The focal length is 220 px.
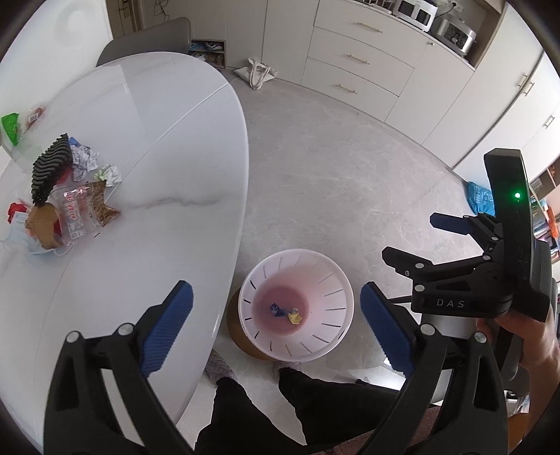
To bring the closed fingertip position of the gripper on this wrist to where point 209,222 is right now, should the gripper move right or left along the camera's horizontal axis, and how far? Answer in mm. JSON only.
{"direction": "left", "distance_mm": 79}

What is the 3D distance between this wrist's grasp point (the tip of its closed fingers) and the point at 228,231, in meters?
0.13

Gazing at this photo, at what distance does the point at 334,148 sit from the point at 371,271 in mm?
833

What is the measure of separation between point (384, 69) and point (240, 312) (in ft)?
5.73

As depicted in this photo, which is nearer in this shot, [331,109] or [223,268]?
[223,268]

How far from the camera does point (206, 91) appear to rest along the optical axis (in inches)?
13.99

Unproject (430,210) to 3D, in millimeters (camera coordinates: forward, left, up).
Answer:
(1256, -1108, 131)

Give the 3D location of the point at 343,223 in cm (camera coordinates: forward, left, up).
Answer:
(112.9, -36.2, 2.7)

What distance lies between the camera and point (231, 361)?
0.81m

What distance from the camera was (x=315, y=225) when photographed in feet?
3.63

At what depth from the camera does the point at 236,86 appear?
1.55 m

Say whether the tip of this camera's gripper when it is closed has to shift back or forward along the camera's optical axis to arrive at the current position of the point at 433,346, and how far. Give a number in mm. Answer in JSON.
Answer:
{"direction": "back", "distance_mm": 76}

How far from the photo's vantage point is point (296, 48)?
1267 millimetres

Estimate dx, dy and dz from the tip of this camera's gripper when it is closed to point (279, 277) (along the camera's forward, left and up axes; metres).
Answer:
(0.468, -0.010, -0.102)

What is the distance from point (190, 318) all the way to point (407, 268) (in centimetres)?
21.5

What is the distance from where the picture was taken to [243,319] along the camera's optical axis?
1.364 feet

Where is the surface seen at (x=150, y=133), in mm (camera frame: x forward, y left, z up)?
(299, 216, 164)

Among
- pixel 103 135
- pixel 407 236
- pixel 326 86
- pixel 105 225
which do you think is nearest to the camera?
pixel 105 225

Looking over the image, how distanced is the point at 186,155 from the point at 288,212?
0.86 meters

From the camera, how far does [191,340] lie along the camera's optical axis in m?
0.20

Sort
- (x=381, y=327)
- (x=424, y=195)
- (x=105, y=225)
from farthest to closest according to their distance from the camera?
(x=424, y=195) > (x=105, y=225) > (x=381, y=327)

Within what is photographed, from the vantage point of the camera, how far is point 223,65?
5.481 ft

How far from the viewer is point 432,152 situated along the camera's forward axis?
4.769 ft

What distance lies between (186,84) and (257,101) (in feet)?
4.27

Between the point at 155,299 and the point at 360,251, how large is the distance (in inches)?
41.21

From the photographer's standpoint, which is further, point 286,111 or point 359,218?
point 286,111

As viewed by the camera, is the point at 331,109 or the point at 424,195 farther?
the point at 331,109
